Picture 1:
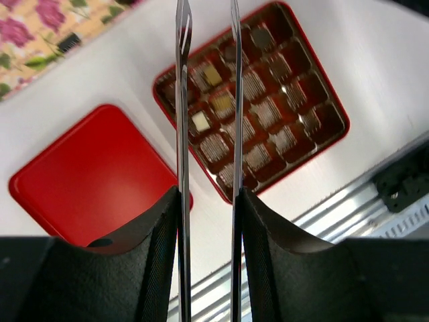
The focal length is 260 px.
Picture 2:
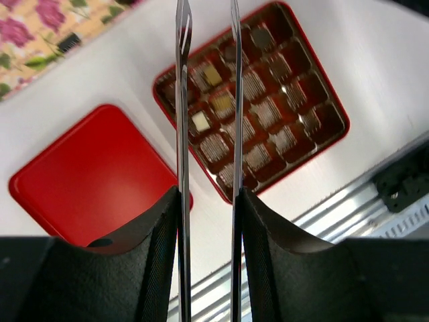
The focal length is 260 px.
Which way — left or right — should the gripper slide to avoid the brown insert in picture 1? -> Left
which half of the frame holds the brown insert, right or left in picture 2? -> Right
